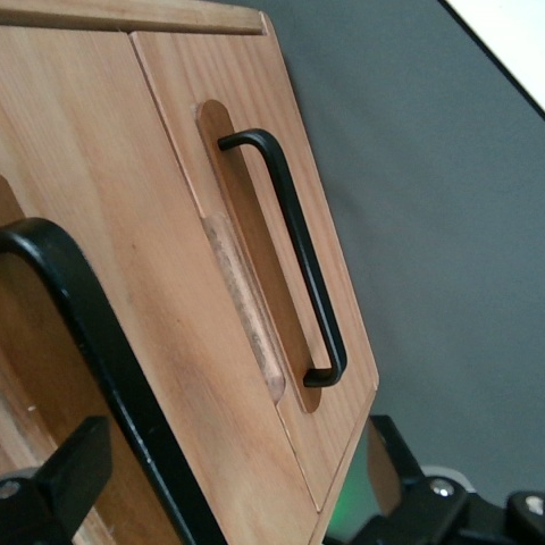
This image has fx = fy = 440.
The separation between the fingertips and the thin dark bar handle located at [85, 330] measures 63mm.
